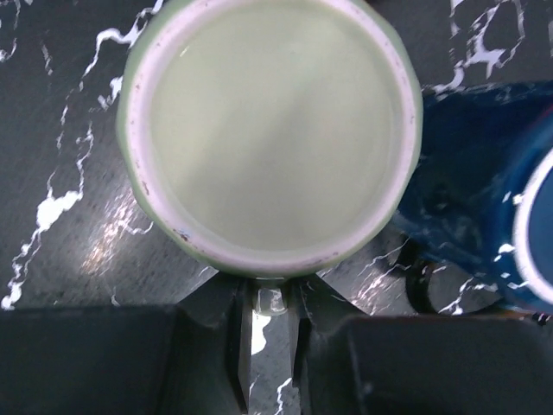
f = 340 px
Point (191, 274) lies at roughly 187 mm from the camera.
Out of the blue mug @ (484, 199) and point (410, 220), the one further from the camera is point (410, 220).
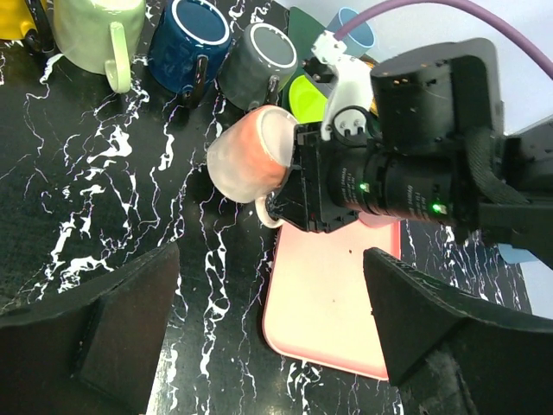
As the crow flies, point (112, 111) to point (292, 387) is 379 mm.
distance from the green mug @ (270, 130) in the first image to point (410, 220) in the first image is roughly 101 mm
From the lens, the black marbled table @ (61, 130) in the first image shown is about 161 mm away.
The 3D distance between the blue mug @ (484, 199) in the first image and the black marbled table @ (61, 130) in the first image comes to 183 mm.
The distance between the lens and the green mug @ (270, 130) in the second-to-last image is 86 mm.
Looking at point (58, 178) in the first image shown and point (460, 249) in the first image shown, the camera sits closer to point (460, 249) in the first image shown.
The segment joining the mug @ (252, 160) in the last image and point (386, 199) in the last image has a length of 141 mm.
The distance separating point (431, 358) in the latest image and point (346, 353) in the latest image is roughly 379 mm.
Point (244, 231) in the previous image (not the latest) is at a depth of 90 mm.
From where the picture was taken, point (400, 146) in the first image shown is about 87 mm away.
